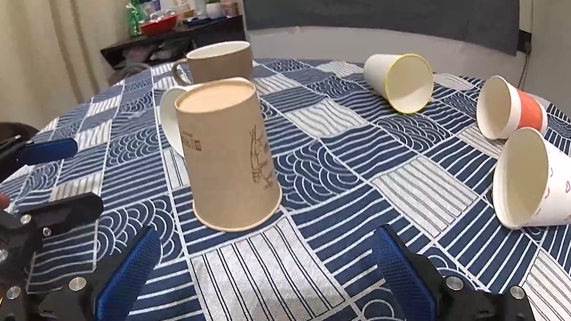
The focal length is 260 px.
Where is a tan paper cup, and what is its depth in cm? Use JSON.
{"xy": [228, 160], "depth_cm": 15.2}
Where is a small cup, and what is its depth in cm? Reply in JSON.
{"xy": [402, 78], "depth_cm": 27.3}
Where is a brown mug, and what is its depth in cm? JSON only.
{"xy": [231, 59], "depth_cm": 34.9}
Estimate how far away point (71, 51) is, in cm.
90.2
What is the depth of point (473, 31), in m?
0.655
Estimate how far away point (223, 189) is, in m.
0.161
